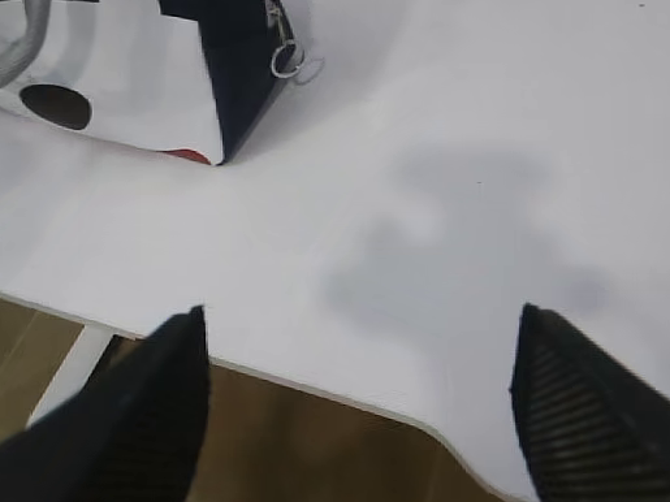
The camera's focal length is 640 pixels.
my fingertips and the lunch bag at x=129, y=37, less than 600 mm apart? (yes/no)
Yes.
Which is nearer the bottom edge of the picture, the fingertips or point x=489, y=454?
Point x=489, y=454.
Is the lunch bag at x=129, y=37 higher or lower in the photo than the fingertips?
Higher.
